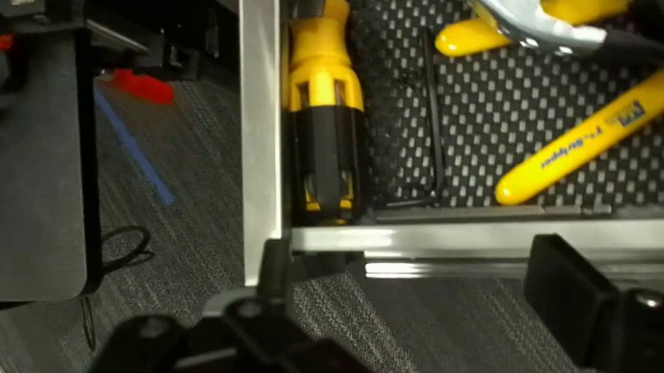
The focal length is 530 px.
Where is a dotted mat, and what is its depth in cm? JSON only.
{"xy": [476, 137], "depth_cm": 24.8}
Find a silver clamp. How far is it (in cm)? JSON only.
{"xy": [521, 10], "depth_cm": 20.5}
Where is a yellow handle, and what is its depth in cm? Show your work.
Pixel: (597, 137)
Edge pixels: (582, 121), (602, 152)
Span in the image = sqrt((602 - 582)^2 + (152 - 121)^2) = 37 px
Actual span: about 1.6 cm
Distance from the camera = focal length * actual span / span in the image = 530 * 1.6 / 37 = 22.9 cm
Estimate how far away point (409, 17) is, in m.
0.262
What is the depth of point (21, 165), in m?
0.348
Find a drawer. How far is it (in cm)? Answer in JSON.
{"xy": [499, 238], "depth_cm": 20.9}
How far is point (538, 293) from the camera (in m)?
0.152
